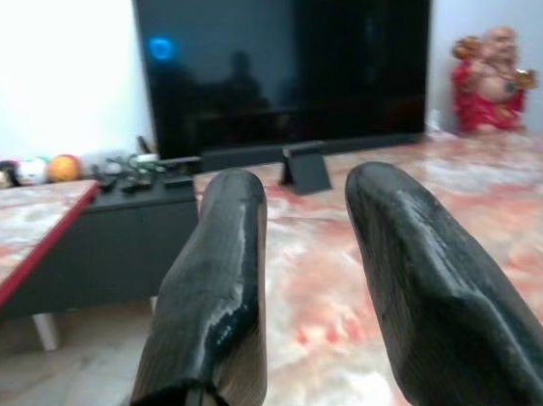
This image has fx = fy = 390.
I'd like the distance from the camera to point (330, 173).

814 millimetres

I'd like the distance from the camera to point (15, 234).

590 millimetres

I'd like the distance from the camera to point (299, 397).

261 millimetres

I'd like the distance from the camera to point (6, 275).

458 millimetres

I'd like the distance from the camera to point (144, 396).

61 millimetres

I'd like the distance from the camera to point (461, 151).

959 millimetres

